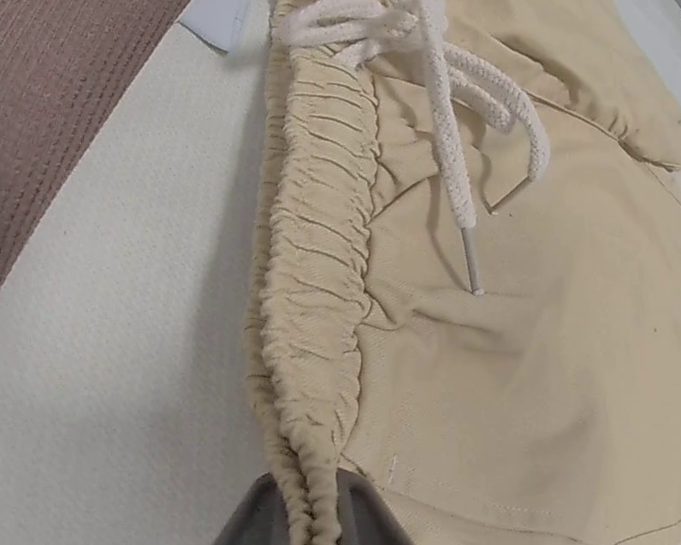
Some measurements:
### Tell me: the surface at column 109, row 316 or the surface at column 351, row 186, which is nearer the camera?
the surface at column 109, row 316

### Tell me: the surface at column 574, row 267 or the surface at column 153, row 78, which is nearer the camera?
the surface at column 153, row 78

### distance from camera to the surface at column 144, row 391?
roughly 9.1 centimetres

